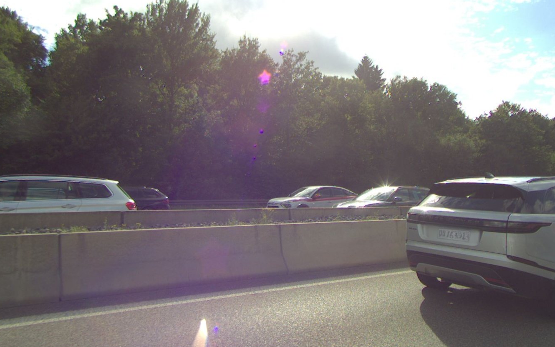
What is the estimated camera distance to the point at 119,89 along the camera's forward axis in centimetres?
3306

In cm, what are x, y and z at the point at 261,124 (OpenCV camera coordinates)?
(-163, -454, 3977)

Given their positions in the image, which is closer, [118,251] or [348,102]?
[118,251]

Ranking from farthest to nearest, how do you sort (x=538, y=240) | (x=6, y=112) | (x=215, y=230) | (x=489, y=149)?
1. (x=489, y=149)
2. (x=6, y=112)
3. (x=215, y=230)
4. (x=538, y=240)

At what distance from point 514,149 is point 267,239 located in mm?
69770

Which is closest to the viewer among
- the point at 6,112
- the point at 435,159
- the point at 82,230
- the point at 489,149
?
the point at 82,230

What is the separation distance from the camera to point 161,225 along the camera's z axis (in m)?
5.94

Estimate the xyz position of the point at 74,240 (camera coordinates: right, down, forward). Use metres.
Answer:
(-2.70, 0.86, 5.25)

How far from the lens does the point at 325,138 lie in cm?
4561

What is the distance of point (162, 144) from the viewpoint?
35.2 metres

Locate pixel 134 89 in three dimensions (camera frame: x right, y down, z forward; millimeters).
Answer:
(-13081, -7372, 36733)

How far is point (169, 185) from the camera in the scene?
35692 millimetres

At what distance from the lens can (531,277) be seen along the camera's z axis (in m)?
4.40

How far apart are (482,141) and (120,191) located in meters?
64.3

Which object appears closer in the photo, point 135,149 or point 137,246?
point 137,246

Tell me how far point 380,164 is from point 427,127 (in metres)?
10.1

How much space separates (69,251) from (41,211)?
135 centimetres

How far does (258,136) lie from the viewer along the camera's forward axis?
3981cm

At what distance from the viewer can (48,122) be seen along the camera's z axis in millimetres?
29989

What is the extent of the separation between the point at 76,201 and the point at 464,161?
58.6 meters

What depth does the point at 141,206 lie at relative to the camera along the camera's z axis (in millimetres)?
6976

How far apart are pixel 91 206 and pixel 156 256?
235 centimetres

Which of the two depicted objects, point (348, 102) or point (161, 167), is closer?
point (161, 167)
